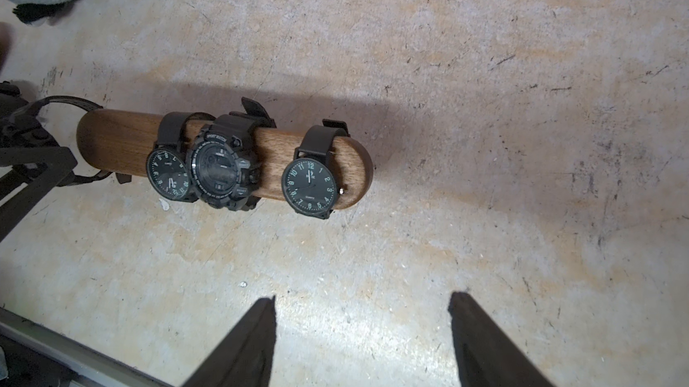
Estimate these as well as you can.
Q: how much to nudge the hand left or right for the bar near 132,141
A: left by 19 cm
Q: how far away is the bar near 132,141 from the camera in this shot
A: 22 cm
